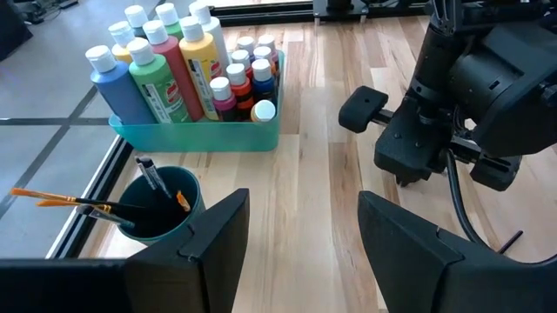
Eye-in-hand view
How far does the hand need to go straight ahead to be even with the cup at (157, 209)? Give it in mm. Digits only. 169
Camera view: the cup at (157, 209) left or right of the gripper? left
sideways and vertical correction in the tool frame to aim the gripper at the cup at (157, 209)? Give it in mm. left 144 / down 99
